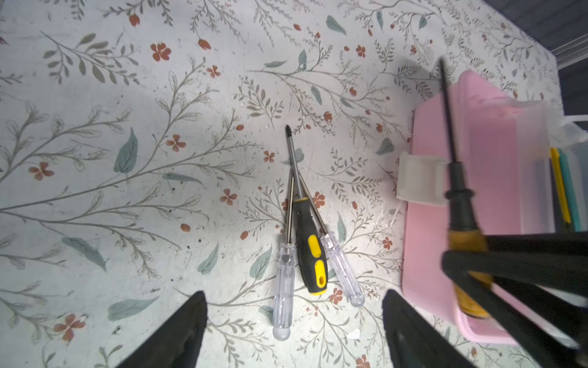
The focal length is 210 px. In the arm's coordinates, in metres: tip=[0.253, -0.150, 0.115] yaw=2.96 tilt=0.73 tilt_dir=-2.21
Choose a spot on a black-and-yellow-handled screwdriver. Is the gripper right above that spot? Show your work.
Black-and-yellow-handled screwdriver: pixel (311, 252)
Where the gripper would land: (250, 264)
Offset right in the image ~ 0.051 m
Offset up in the image ~ 0.009 m
Image right, in the arm's axes = (cos(yaw), sin(yaw)) = (cos(2.96), sin(2.96)) = (-0.984, 0.181)
Image up, in the arm's axes = (-sin(yaw), cos(yaw)) = (-0.181, -0.984)
Move = offset right * image right + offset up * image up = 0.051 * (-0.984, 0.181) + 0.009 * (-0.181, -0.984) = (-0.052, 0.000) m
New position = tip + move = (0.253, -0.150) + (-0.052, 0.000) = (0.201, -0.150) m
Distance to move = sqrt((-0.052)**2 + 0.000**2) = 0.052 m
Lined up (within 0.02 m)? 0.052 >= 0.02, so no
